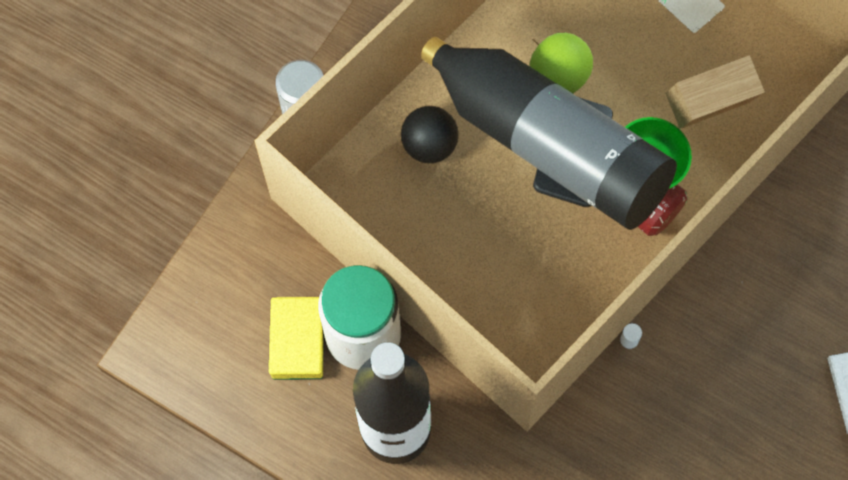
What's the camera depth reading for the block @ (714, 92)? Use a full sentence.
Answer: From the look of it, the block @ (714, 92) is 1.66 metres from the camera.
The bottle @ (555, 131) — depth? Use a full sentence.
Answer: The bottle @ (555, 131) sits 1.63 metres from the camera.
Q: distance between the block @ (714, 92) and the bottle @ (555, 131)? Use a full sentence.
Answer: The distance of the block @ (714, 92) from the bottle @ (555, 131) is about 0.18 metres.
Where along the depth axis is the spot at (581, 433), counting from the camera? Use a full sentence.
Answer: Measured from the camera, the spot at (581, 433) is 1.70 metres away.
